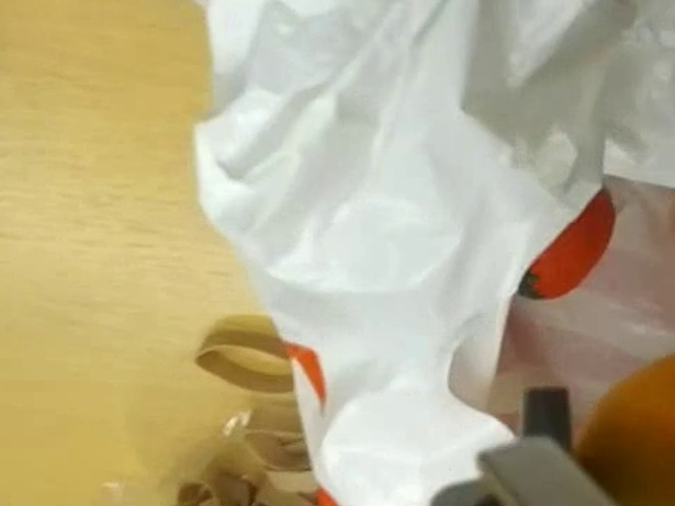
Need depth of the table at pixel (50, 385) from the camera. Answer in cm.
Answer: Roughly 54.2cm.
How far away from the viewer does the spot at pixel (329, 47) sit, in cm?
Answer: Roughly 26.1cm.
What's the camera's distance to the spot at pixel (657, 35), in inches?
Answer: Roughly 10.2in.
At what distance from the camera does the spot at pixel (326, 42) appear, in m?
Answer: Roughly 0.261m.
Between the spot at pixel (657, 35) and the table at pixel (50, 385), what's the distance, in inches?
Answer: Roughly 14.9in.
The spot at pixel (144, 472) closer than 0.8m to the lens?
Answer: Yes.
